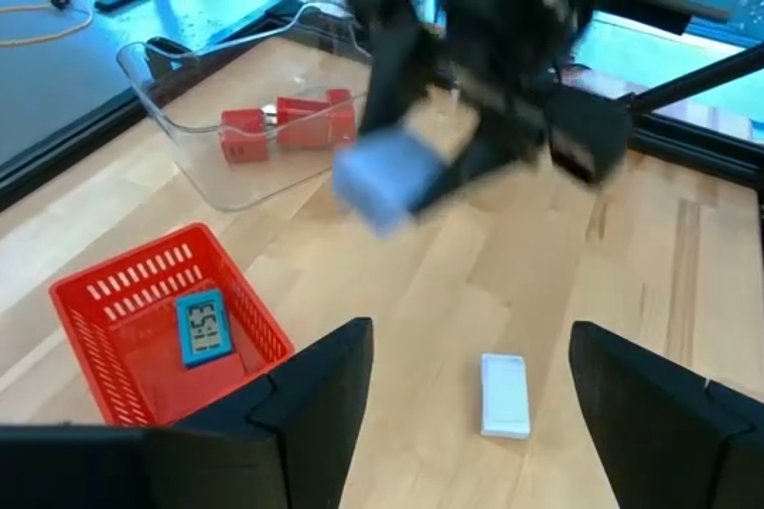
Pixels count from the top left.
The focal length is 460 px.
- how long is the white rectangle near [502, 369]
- roughly 6.3 cm
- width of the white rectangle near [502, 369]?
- roughly 3.4 cm
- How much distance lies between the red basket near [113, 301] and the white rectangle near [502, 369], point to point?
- roughly 31.1 cm
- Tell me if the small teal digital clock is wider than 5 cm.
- no
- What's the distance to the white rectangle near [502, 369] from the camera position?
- roughly 36.5 cm
